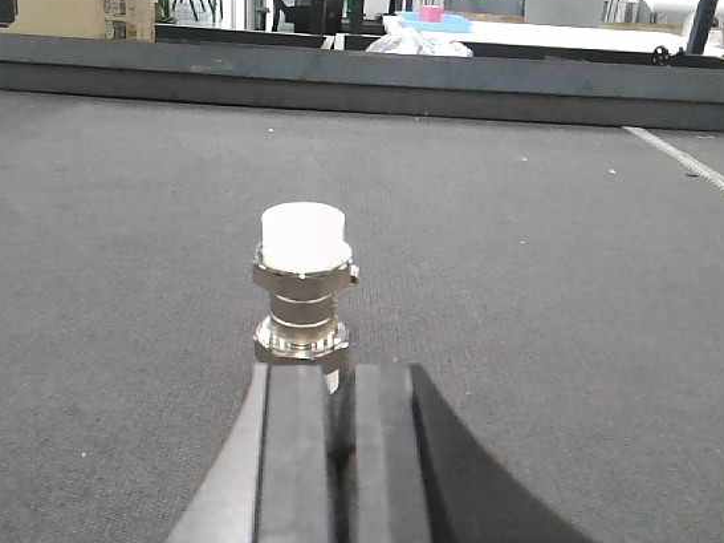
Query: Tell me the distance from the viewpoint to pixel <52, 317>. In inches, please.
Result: 15.5 inches
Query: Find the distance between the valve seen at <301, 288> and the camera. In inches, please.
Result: 11.3 inches
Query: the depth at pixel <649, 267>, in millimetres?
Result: 501 millimetres
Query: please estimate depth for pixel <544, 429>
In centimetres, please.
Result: 33.1 centimetres
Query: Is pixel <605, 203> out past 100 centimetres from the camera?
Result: No
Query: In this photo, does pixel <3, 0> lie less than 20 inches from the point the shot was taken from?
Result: No
